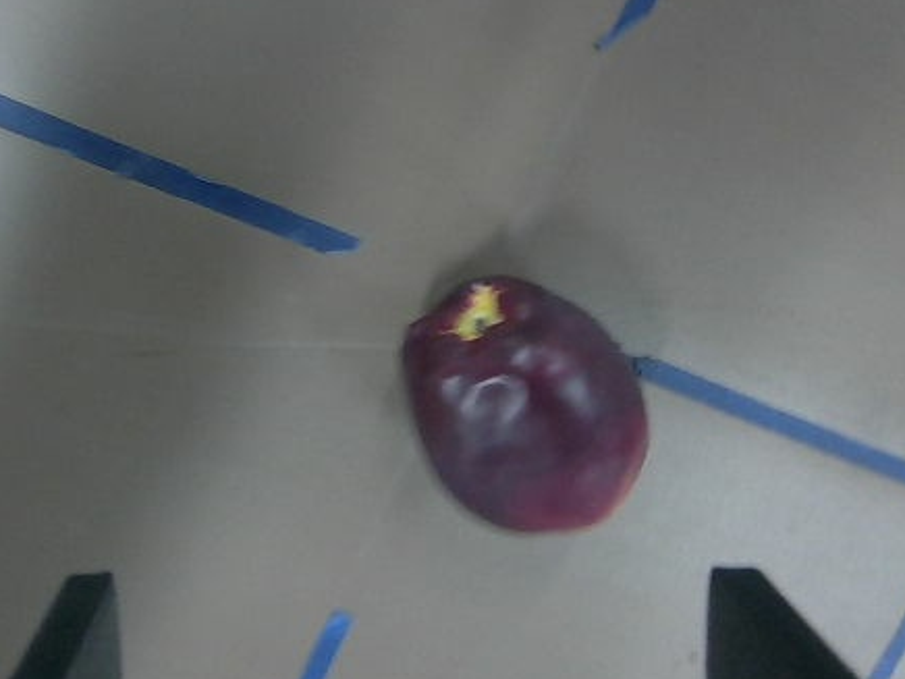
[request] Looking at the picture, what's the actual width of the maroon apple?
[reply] It's about 7.8 centimetres across.
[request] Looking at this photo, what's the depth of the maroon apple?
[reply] It's 32.0 centimetres away.
